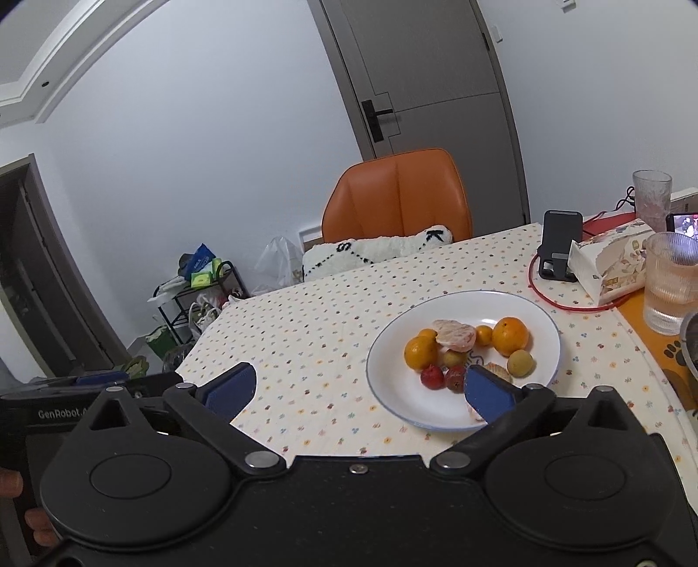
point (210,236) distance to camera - 1.94m.
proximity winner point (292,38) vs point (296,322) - Point (296,322).
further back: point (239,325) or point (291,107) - Point (291,107).
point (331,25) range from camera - 1.30m.
